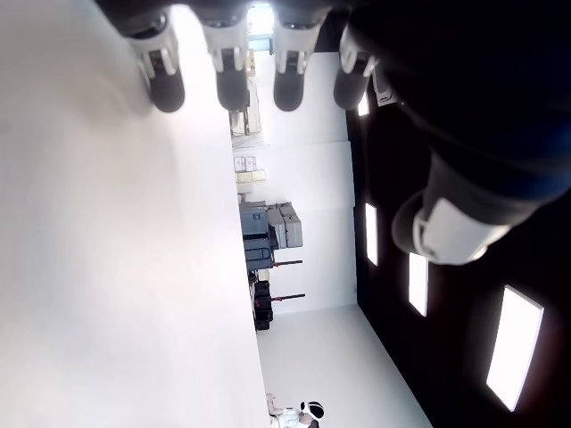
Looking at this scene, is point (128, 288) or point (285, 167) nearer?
point (128, 288)

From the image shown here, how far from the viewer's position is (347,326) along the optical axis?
4462 mm

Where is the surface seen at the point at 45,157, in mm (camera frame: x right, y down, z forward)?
(-44, -12, 56)

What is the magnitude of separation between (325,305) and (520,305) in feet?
9.590

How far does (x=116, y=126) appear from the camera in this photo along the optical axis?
9.0 cm

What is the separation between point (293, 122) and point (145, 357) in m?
4.510

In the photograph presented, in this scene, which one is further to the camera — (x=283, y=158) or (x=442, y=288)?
(x=283, y=158)

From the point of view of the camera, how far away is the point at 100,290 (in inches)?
2.96

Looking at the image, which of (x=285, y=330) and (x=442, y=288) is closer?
(x=442, y=288)

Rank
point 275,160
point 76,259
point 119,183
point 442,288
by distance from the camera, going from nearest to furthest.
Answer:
point 76,259
point 119,183
point 442,288
point 275,160

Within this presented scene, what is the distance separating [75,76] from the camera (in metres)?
0.066

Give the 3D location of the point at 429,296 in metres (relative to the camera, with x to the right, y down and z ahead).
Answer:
(1.393, 0.726, 3.352)

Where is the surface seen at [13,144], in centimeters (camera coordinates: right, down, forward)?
(-4.4, -1.2, 4.6)

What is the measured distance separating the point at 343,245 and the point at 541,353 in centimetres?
301.3

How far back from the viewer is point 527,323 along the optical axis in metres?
2.208

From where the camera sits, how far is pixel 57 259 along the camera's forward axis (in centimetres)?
5.9

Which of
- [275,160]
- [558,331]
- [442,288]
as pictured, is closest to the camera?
[558,331]

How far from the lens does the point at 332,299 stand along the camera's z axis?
16.082 feet

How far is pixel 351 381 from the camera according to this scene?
144.12 inches

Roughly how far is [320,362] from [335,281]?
123.2 centimetres

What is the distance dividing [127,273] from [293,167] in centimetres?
446.1

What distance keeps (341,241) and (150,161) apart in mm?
4706

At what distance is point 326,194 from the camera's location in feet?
15.211
